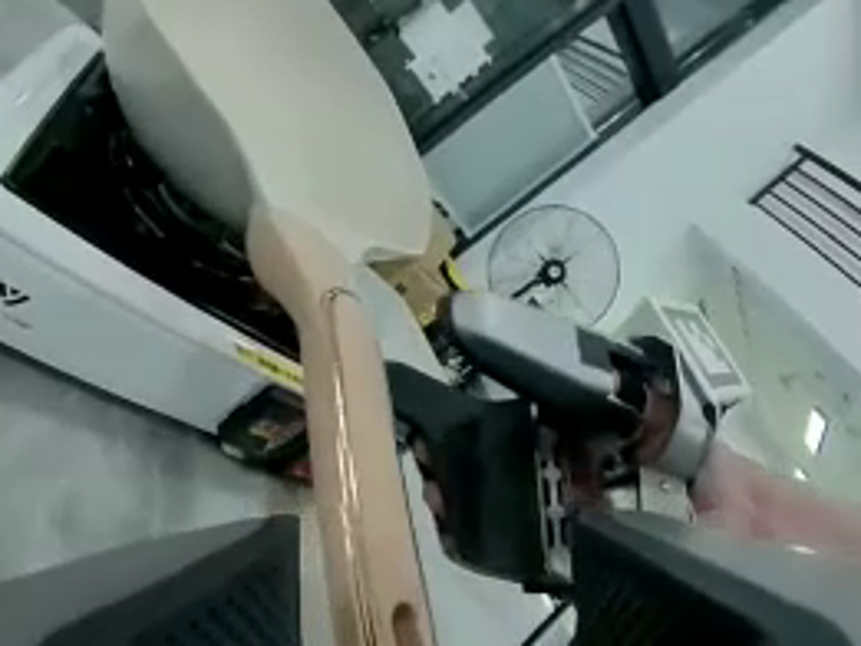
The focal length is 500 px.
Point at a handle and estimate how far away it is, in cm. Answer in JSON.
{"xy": [357, 505], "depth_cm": 13.2}
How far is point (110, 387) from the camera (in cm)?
23.2
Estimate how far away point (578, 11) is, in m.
2.976
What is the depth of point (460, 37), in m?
2.879
